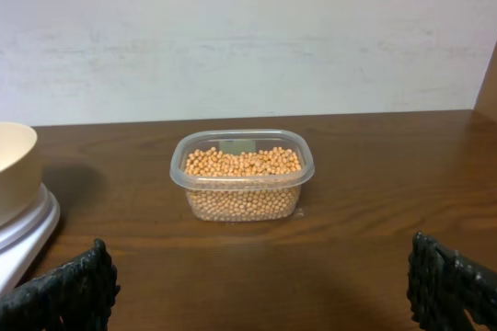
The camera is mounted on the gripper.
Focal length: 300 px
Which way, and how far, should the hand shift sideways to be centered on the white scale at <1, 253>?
left: 24.2 centimetres

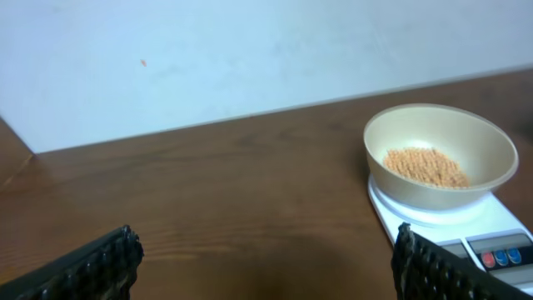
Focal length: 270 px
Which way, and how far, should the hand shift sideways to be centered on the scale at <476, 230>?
right: 25.1 centimetres

